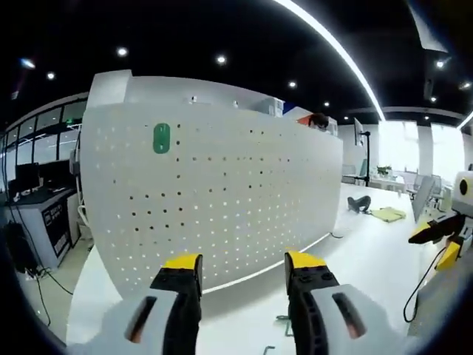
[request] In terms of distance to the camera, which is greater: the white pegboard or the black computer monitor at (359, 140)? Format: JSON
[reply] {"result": "black computer monitor"}
